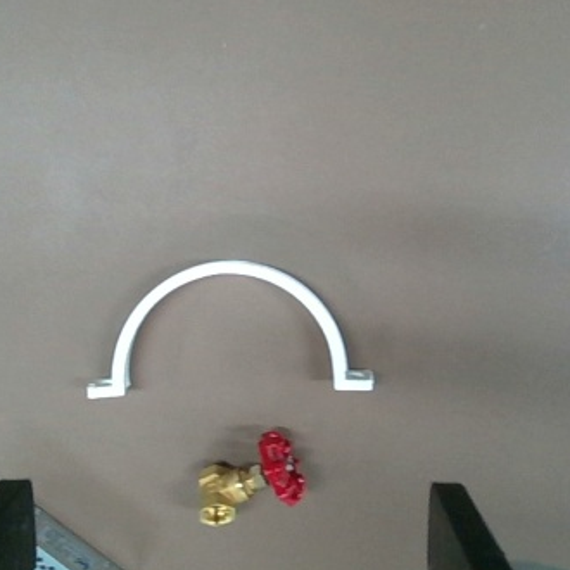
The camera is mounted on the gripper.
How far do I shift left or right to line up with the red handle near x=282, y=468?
Right: 1.6 centimetres.

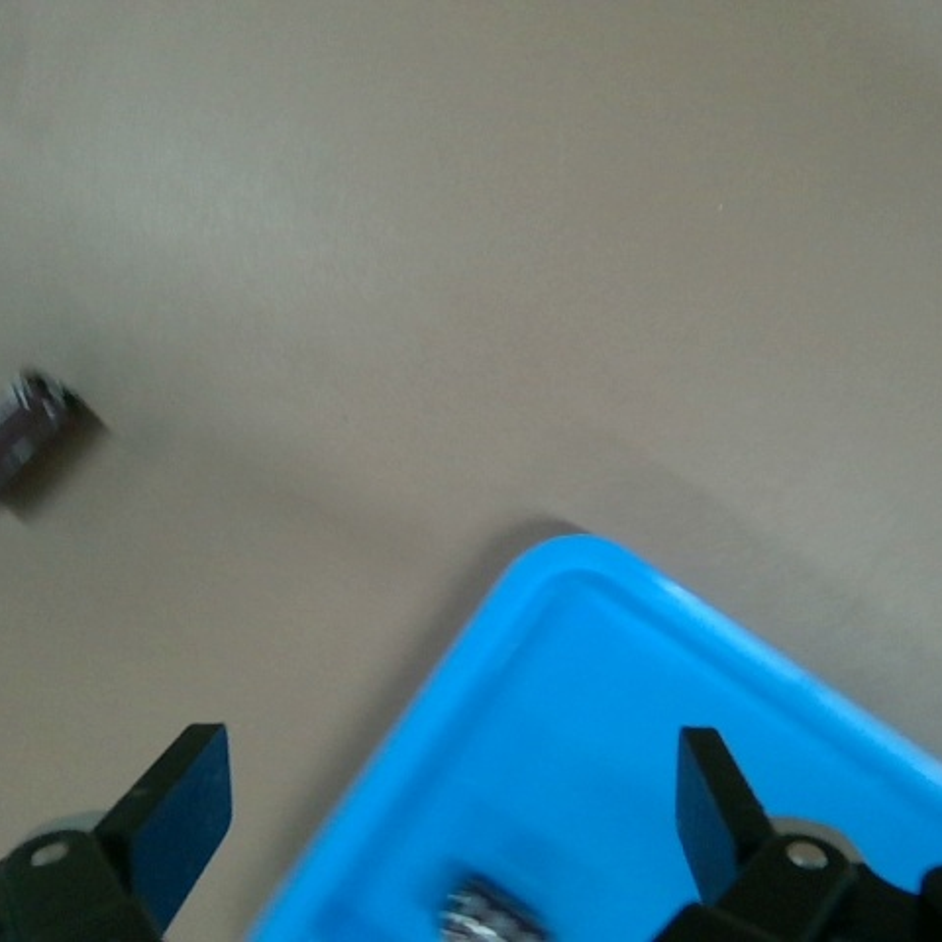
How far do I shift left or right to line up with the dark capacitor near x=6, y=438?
Left: 20.4 centimetres.

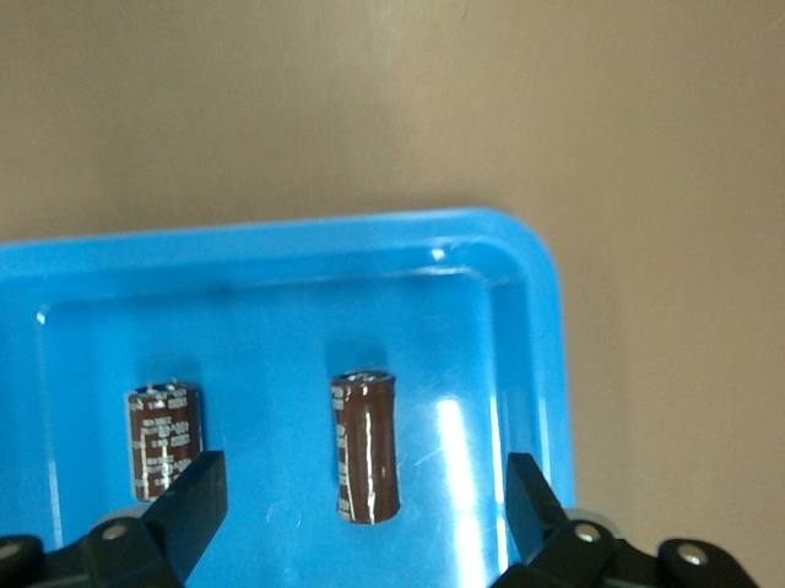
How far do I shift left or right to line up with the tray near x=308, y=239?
Left: 2.6 centimetres.

